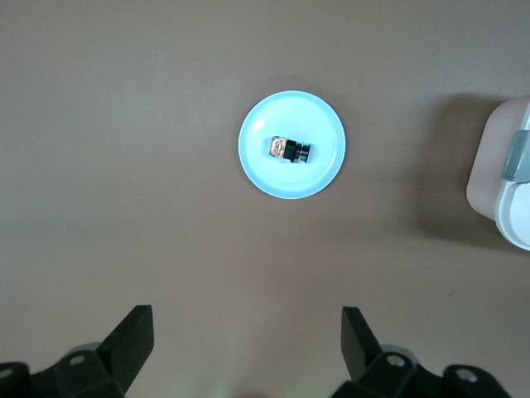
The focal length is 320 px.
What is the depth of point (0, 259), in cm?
66.9
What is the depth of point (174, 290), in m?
0.651
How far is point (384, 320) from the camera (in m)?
0.627
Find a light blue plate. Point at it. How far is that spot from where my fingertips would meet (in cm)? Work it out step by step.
Where the fingertips would meet: at (247, 324), depth ≈ 16.4 cm
Light blue plate: at (299, 116), depth ≈ 55.7 cm
Forward = object depth - fingertip depth = 55.7 - 16.4 = 39.3 cm
Right of the fingertips ≈ 6.5 cm
Down from the fingertips ≈ -21.2 cm
Distance = sqrt(forward^2 + right^2 + down^2) = sqrt(39.3^2 + 6.5^2 + (-21.2)^2) = 45.1 cm
